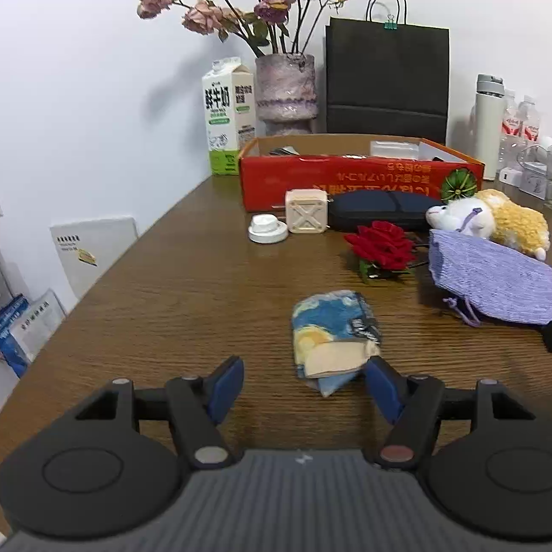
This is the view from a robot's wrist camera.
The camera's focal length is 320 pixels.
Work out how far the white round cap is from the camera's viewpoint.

approximately 0.316 m

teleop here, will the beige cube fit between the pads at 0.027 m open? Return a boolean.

false

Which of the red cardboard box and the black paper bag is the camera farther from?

the black paper bag

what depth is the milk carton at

approximately 0.507 m

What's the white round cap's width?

approximately 0.041 m

